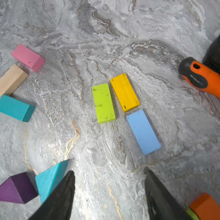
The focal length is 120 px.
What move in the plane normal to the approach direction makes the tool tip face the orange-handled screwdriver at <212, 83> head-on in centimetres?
Right by 15.4 centimetres and up by 3.4 centimetres
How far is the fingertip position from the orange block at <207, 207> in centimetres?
Approx. 15.5 centimetres
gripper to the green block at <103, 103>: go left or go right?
Left
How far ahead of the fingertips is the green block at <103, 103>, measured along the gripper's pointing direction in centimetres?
Approx. 12.4 centimetres
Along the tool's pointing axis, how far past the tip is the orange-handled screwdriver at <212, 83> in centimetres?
Approx. 12.1 centimetres
